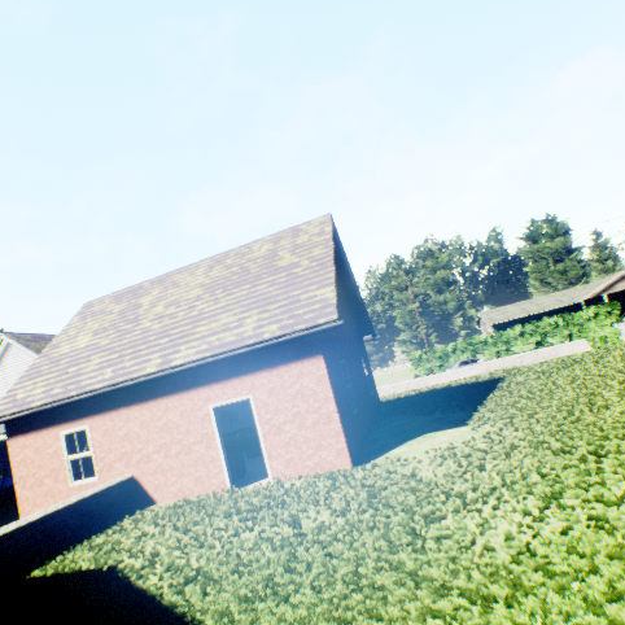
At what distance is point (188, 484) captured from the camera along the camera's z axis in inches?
408

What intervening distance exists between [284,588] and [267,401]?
581 cm

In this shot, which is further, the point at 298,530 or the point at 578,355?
the point at 578,355

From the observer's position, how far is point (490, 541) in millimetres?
4617

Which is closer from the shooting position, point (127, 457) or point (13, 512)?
point (127, 457)

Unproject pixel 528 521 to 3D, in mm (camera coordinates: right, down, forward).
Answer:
(2479, 2448, 4890)

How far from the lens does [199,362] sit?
1012cm

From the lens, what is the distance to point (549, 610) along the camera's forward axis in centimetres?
321

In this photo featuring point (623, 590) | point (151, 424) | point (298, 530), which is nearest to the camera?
point (623, 590)

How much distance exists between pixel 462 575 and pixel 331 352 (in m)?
7.41

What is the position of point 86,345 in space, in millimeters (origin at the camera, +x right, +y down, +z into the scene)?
(-7867, 1182, 13722)

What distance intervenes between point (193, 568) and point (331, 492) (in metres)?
3.06

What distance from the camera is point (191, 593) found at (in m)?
4.76

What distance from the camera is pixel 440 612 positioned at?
3.45m

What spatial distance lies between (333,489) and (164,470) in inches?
207

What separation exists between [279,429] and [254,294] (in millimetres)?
4151

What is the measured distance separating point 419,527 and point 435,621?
1985mm

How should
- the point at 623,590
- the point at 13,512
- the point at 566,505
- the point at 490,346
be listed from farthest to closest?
the point at 490,346, the point at 13,512, the point at 566,505, the point at 623,590

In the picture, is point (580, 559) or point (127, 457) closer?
point (580, 559)

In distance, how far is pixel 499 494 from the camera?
575 cm

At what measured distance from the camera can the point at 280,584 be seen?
4473 millimetres

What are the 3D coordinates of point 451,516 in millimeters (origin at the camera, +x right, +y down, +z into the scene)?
(1775, 2655, 5366)

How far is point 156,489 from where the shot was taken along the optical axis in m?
10.6
